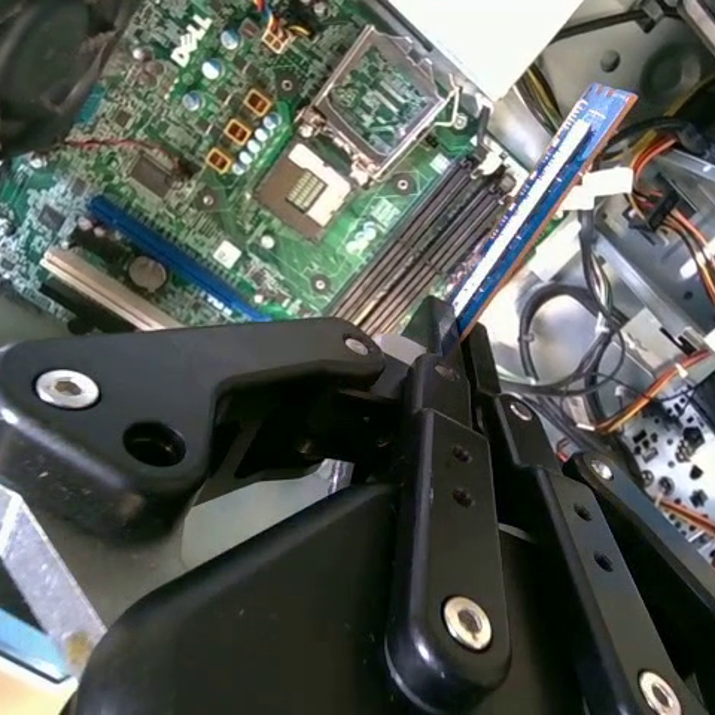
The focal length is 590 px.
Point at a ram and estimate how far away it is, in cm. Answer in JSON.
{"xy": [535, 201], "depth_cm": 14.7}
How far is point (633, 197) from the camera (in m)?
0.30
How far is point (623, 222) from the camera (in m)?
0.33
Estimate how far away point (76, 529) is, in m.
0.07
